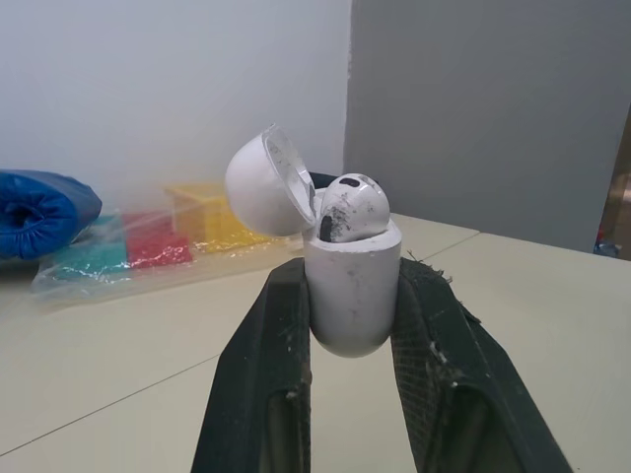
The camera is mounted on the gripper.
I'm trying to figure out if point [297, 170] or point [10, 450] is closer to the camera. Which?
Point [297, 170]

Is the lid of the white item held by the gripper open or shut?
The lid is open.

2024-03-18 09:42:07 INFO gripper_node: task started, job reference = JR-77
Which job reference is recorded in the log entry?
JR-77

Say the depth of the spot at [352, 291].
74 millimeters

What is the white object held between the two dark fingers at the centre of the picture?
A wireless earbud charging case

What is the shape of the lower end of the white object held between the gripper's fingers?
Rounded, like a dome

